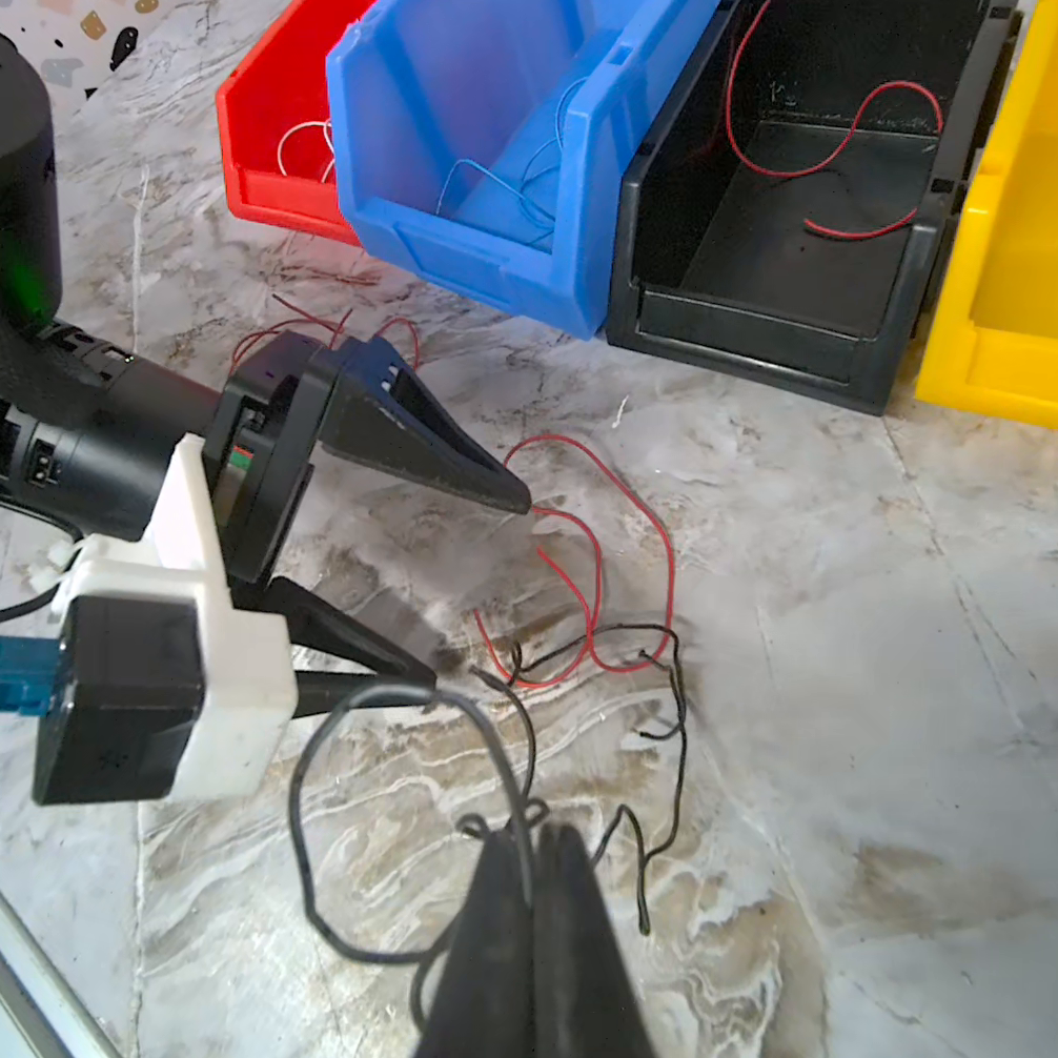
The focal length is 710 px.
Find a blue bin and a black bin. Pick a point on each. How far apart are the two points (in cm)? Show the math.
Blue bin: at (547, 13), depth ≈ 43.2 cm
Black bin: at (709, 210), depth ≈ 36.1 cm
Offset in the image plane ≈ 15.9 cm
Depth offset = 43.2 - 36.1 = 7.1 cm
Total distance = √(offset in the image plane² + depth offset²) = √(15.9² + 7.1²) = 17.4 cm
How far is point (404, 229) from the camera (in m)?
0.358
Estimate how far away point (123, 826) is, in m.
0.311
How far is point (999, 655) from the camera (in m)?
0.246
